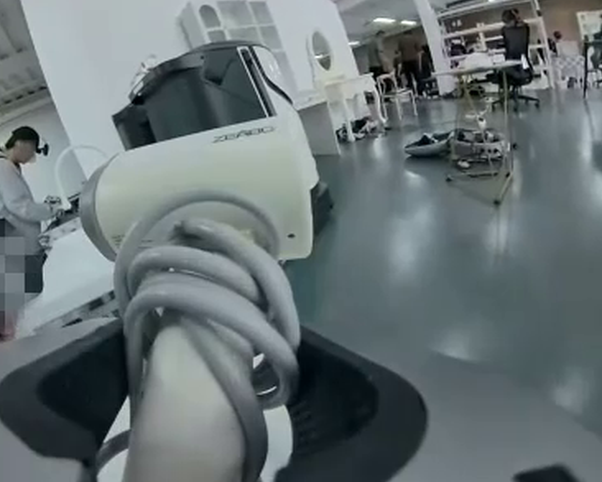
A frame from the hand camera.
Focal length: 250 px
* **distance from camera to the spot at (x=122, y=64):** 1.26 metres
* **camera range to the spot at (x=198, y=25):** 1.51 metres
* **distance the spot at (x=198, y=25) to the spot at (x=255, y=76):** 1.42 metres
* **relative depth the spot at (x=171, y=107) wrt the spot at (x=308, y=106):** -1.40 metres
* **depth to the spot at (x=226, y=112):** 0.85 metres
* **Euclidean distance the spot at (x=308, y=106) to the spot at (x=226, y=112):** 1.62 metres
